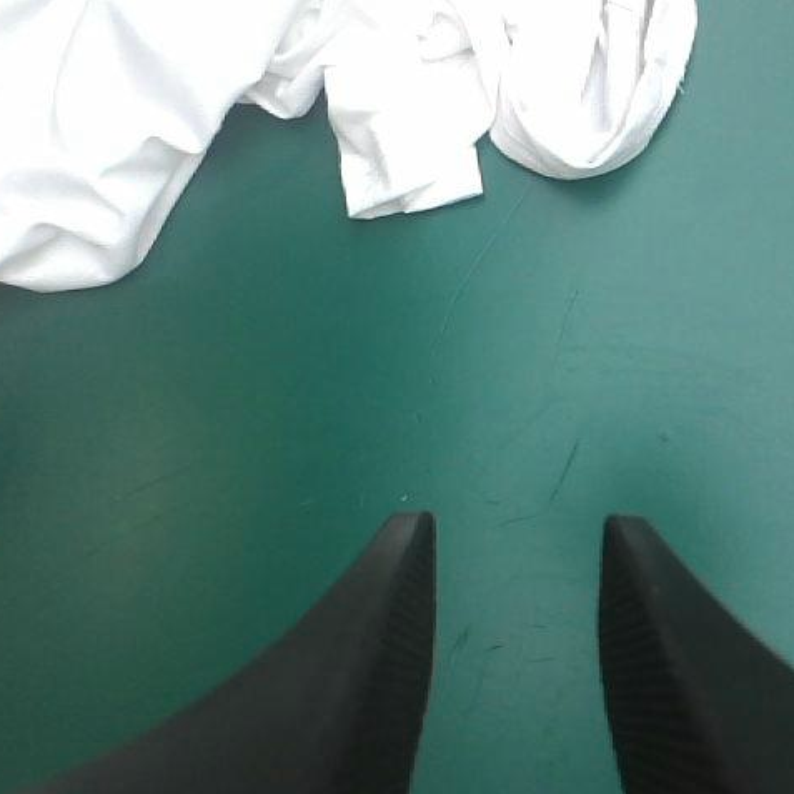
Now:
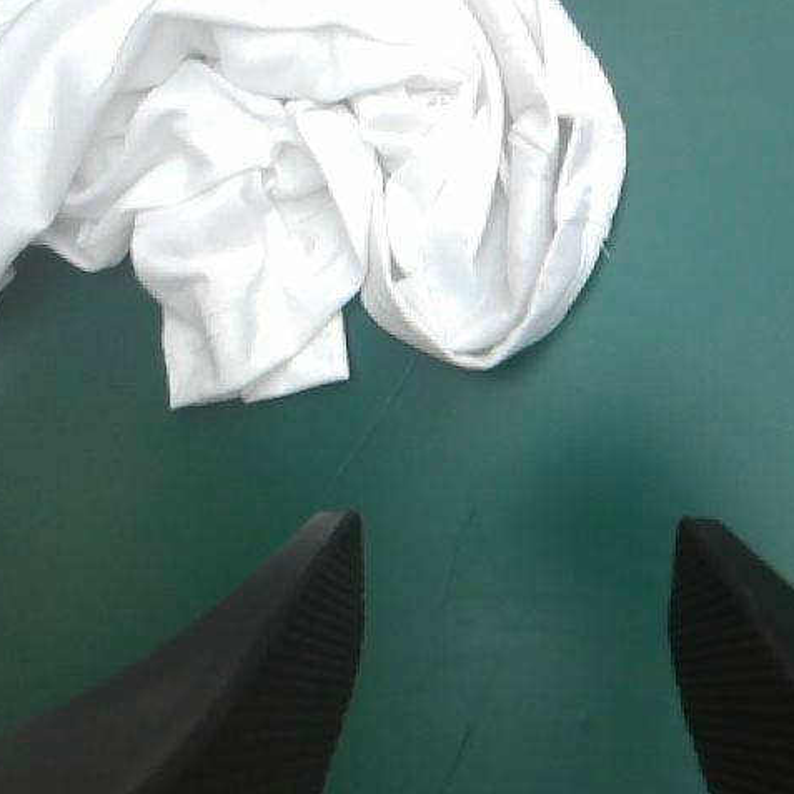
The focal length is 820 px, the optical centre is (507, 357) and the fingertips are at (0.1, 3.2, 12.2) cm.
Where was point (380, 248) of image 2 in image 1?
[508, 89]
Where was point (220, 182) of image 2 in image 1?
[389, 44]
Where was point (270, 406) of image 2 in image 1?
[422, 217]
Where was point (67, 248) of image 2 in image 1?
[268, 102]
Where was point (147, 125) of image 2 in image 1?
[337, 1]
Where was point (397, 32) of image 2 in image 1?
out of view
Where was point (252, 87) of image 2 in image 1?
out of view
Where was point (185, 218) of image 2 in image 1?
[363, 70]
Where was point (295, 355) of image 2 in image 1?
[442, 176]
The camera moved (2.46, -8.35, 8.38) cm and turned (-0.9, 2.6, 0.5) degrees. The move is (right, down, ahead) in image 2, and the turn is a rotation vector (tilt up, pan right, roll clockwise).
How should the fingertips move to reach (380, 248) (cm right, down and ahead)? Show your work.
Same point in image 1: (508, 89)
Lens distortion: small
Corrected for the turn = (508, 89) rotated by (0.9, -2.6, -0.5) degrees = (468, 75)
Parallax in y = 75 - 248 = -173 px
Pixels from centre = 75 - 357 = -282 px
Depth = (focal length * move down - pixels from centre * move ahead) / parallax = (820 * (-8.35) - (-282) * 8.38) / (-173) = (-6847 - (-2363.16)) / (-173) = -4483.84 / (-173) = 25.9 cm
Right of the camera = (x - centre x) * depth / focal length = (380 - 507) * 25.9 / 820 = -4.0 cm
Down from the camera = (y - centre y) * depth / focal length = (248 - 357) * 25.9 / 820 = -3.4 cm
From the fingertips = (right, down, depth) - fingertips = (-4.0, -3.4, 25.9) - (0.1, 3.2, 12.2) = (-4.1, -6.6, 13.7) cm
Between the fingers? no
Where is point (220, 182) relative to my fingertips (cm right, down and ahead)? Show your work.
Same point in image 1: (389, 44)
Lens distortion: small
Corrected for the turn = (389, 44) rotated by (0.9, -2.6, -0.5) degrees = (347, 28)
Parallax in y = 28 - 182 = -154 px
Pixels from centre = 28 - 357 = -329 px
Depth = (focal length * move down - pixels from centre * move ahead) / parallax = (820 * (-8.35) - (-329) * 8.38) / (-154) = (-6847 - (-2757.02)) / (-154) = -4089.98 / (-154) = 26.6 cm
Right of the camera = (x - centre x) * depth / focal length = (220 - 507) * 26.6 / 820 = -9.3 cm
Down from the camera = (y - centre y) * depth / focal length = (182 - 357) * 26.6 / 820 = -5.7 cm
From the fingertips = (right, down, depth) - fingertips = (-9.3, -5.7, 26.6) - (0.1, 3.2, 12.2) = (-9.4, -8.9, 14.4) cm
Between the fingers? no
